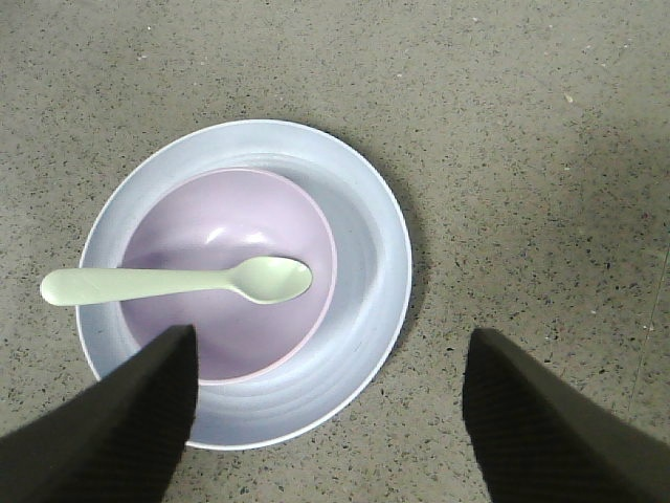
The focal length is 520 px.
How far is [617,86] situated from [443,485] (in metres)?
0.308

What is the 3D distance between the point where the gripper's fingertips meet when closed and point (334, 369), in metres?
0.202

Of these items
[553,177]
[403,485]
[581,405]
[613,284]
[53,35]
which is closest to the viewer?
[581,405]

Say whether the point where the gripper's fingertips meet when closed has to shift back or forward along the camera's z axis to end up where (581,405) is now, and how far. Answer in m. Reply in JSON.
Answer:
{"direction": "back", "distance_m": 0.034}

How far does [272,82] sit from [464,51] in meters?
0.156

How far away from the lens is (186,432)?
0.369 ft

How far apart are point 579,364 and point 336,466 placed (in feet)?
0.517

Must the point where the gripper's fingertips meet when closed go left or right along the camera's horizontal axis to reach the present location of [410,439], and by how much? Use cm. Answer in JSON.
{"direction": "right", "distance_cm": 4.5}

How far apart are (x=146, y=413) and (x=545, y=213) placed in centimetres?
32.0

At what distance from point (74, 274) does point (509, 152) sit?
0.960 ft

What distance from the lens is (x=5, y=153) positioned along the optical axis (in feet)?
1.400

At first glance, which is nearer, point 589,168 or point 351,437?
point 351,437

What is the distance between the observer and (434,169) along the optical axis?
0.375m

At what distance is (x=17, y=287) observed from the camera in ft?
1.229

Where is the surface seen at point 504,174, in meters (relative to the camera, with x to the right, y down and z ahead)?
(0.120, -0.042, 0.368)

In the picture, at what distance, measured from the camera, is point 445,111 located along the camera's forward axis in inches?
15.55

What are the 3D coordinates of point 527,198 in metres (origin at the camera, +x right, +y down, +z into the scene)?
(0.133, -0.025, 0.359)

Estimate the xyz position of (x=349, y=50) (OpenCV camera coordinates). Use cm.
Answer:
(1.2, -15.2, 43.1)

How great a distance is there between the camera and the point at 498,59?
410 mm

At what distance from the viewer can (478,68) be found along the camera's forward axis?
0.408 meters

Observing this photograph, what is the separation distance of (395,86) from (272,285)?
0.189 meters

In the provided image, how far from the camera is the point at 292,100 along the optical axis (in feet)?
1.363

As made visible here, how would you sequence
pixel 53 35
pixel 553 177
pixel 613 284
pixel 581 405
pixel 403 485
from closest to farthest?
pixel 581 405 < pixel 403 485 < pixel 613 284 < pixel 553 177 < pixel 53 35

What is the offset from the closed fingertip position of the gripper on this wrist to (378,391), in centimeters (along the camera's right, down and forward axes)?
(2.7, 6.7, 19.8)

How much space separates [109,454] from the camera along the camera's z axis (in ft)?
0.248

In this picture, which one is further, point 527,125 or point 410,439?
point 527,125

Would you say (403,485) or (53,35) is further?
(53,35)
